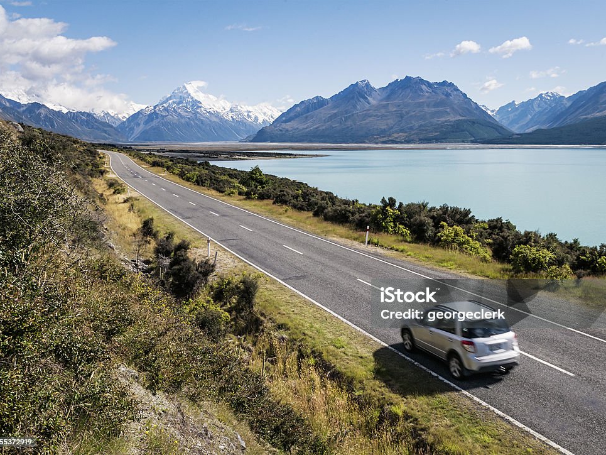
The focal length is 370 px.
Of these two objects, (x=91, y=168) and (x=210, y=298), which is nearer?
(x=210, y=298)

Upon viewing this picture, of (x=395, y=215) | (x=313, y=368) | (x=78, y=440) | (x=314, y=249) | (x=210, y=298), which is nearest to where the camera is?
(x=78, y=440)

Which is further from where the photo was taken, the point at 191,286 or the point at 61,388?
the point at 191,286

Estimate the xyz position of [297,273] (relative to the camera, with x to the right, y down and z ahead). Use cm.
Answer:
(-25, 231, 1838)

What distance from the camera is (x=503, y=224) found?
29.5 meters

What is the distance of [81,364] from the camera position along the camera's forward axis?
6.28m

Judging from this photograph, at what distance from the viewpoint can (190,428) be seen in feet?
22.4

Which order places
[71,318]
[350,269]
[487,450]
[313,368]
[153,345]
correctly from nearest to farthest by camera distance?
1. [71,318]
2. [487,450]
3. [153,345]
4. [313,368]
5. [350,269]

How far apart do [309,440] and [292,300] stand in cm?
759

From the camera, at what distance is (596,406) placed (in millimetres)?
8284

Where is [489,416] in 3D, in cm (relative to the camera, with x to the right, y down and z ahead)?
(420, 426, 823)

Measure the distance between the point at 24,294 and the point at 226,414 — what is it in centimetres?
462

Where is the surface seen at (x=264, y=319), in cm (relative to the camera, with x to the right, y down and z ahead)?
(-146, 352, 1408)

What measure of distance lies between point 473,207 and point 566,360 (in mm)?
48314

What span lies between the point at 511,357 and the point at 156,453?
8.43 meters

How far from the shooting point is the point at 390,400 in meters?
9.13

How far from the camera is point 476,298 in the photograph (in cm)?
1489

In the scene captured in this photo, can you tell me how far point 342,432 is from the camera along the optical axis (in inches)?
325

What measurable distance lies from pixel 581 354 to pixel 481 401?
163 inches

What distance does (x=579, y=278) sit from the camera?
16658 millimetres

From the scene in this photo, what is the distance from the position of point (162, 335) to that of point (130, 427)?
3.57m

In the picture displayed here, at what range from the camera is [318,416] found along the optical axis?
8.99 meters

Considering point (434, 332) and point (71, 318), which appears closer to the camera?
point (71, 318)
